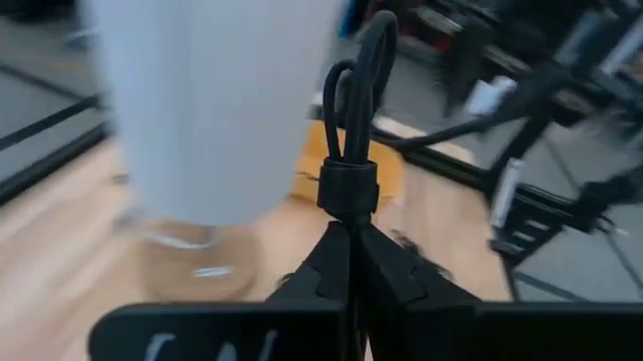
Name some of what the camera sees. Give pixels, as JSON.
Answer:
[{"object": "coiled black cable", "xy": [351, 119]}]

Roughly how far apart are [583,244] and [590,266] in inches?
9.51

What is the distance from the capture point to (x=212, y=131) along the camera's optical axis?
20.4 cm

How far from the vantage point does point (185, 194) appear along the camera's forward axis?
0.235 metres

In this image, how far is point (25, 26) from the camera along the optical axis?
2413 mm

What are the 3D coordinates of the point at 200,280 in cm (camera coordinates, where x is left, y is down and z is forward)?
(14.0, 10.9, 36.7)

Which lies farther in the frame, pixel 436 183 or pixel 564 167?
pixel 564 167

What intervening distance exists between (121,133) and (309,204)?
366mm

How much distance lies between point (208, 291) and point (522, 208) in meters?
0.721

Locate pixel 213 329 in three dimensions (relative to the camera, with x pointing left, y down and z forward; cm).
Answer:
(1.2, 1.6, 3.6)

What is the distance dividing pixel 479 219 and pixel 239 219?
579 millimetres

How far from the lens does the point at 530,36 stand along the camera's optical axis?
265 mm

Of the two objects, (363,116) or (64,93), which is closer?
(363,116)

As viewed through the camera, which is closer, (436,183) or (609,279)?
(436,183)

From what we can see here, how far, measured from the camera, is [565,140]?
3816 millimetres

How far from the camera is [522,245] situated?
811 millimetres

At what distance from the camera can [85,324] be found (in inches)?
13.05

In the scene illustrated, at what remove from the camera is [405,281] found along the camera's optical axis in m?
0.067
